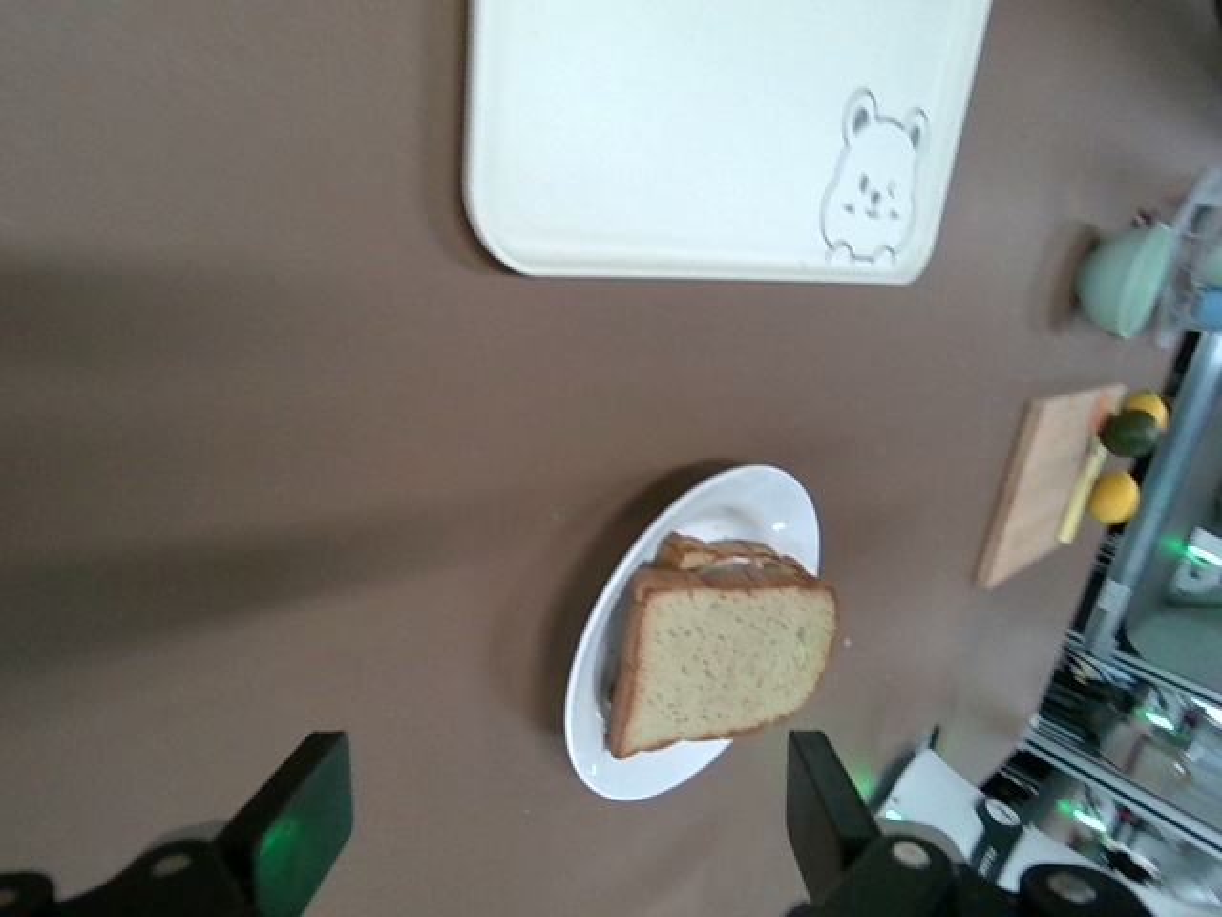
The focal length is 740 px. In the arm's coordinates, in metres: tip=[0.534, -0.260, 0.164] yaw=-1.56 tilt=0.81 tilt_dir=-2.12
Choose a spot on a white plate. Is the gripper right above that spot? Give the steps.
White plate: at (753, 501)
Spot straight below the gripper: (285, 482)
Gap right in the image ~ 0.256 m
Gap up in the image ~ -0.102 m
Image right, in the arm's axes = (cos(yaw), sin(yaw)) = (cos(-1.56), sin(-1.56)) = (0.011, -1.000)
Image up, in the arm's axes = (-sin(yaw), cos(yaw)) = (1.000, 0.011)
Move = gap right * image right + gap up * image up = 0.256 * (0.011, -1.000) + (-0.102) * (1.000, 0.011) = (-0.099, -0.257) m
New position = tip + move = (0.534, -0.260) + (-0.099, -0.257) = (0.435, -0.517) m
Length of the move = sqrt((-0.099)**2 + (-0.257)**2) = 0.275 m
Lined up (within 0.02 m)? 0.275 >= 0.02, so no
